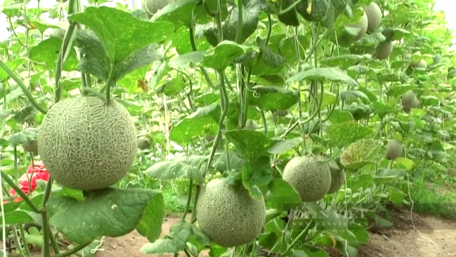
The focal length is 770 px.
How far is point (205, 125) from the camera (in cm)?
163.7
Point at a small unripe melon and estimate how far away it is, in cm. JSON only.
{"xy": [87, 142], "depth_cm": 117.7}
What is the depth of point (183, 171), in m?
1.42
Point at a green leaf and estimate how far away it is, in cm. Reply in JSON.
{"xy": [109, 214], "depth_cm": 121.2}
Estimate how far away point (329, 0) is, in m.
1.53
